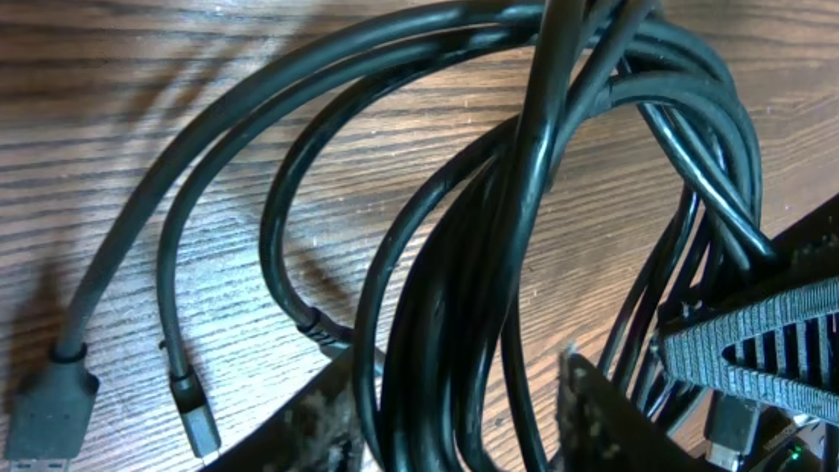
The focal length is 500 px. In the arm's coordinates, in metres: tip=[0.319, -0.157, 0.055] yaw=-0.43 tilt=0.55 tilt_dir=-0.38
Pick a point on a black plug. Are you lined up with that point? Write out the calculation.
Black plug: pixel (54, 401)
Where the gripper would land: (465, 374)
Error right in the picture ≈ -0.077 m
Error up in the picture ≈ -0.024 m
Picture right, in the arm's axes = (cos(yaw), sin(yaw)) = (cos(-0.43), sin(-0.43)) = (0.909, -0.417)
Picture up, in the arm's axes = (-sin(yaw), cos(yaw)) = (0.417, 0.909)
Move = error right · picture right + error up · picture up = -0.077 · (0.909, -0.417) + (-0.024) · (0.417, 0.909) = (-0.080, 0.010) m
New position = tip + move = (0.319, -0.157) + (-0.080, 0.010) = (0.239, -0.147) m
Distance to move = √((-0.080)² + 0.010²) = 0.081 m
Lined up (within 0.02 m)? 0.081 ≥ 0.02, so no
